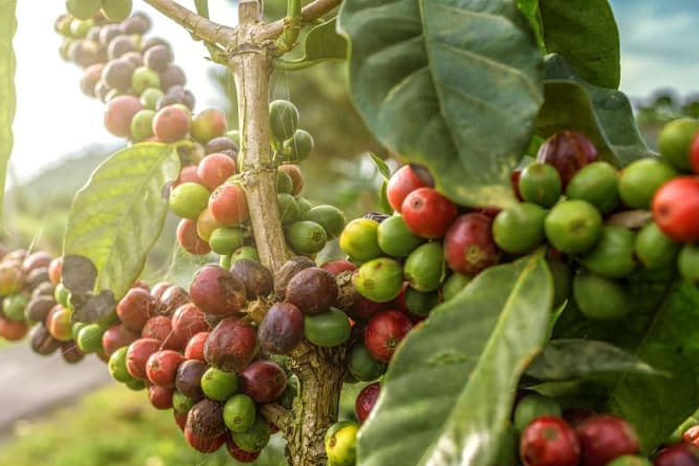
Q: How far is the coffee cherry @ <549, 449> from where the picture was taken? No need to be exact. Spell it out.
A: Twenty-five centimetres.
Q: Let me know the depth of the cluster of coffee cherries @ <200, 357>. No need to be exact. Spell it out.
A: Thirty-two centimetres.
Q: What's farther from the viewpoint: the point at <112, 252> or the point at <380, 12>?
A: The point at <112, 252>.
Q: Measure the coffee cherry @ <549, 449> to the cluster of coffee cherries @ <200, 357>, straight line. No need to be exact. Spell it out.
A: Eleven centimetres.
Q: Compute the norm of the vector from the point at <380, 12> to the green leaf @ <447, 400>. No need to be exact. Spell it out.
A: Ten centimetres.
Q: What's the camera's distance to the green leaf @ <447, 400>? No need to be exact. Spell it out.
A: Twenty-five centimetres.
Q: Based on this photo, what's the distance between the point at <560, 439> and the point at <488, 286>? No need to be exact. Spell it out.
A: Four centimetres.
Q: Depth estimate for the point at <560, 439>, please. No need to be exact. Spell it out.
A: Twenty-five centimetres.
